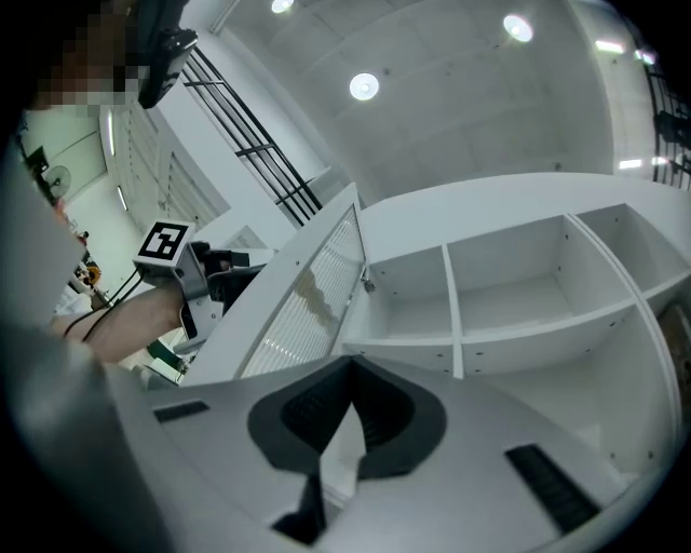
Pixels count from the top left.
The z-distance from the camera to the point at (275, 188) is 1961 millimeters.
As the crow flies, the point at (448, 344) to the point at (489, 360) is 131 millimeters.
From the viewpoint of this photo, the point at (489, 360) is 266 millimeters away.
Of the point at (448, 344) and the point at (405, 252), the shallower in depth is the point at (448, 344).
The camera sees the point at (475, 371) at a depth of 322 millimeters.
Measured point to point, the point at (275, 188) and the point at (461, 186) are 2199 millimeters apart.
